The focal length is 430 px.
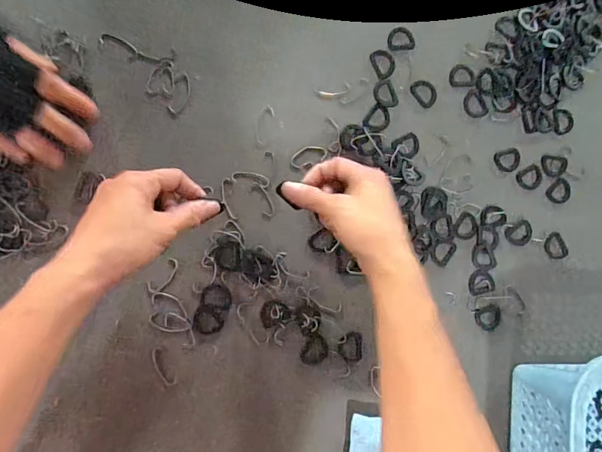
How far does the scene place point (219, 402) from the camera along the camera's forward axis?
39.7 cm

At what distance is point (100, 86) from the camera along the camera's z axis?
395mm

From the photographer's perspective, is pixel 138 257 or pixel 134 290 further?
pixel 134 290

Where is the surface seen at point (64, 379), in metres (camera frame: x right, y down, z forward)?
(-0.210, 0.137, 0.379)

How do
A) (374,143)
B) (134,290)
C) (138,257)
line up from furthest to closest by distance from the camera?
(374,143) > (134,290) > (138,257)

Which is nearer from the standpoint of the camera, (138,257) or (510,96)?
(138,257)

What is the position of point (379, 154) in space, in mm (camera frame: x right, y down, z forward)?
(80, -73, 433)

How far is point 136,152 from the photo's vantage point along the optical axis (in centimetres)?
39.5

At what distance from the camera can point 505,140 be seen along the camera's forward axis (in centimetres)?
46.2

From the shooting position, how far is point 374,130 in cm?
43.6

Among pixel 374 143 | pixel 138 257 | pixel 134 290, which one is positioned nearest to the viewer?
pixel 138 257

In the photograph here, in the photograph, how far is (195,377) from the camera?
1.300 ft

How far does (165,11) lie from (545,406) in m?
0.504

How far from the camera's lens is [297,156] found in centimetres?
42.3

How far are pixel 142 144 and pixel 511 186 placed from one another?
0.382 m

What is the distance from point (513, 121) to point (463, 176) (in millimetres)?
87

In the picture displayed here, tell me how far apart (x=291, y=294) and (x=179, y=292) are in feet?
0.347

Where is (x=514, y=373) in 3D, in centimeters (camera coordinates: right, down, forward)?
(22.2, 15.2, 44.2)

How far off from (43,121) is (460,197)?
15.85 inches

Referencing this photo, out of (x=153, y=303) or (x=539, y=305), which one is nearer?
(x=153, y=303)

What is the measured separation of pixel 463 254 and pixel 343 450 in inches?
9.09

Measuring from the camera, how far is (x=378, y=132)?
0.437m

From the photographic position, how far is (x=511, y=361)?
0.460m
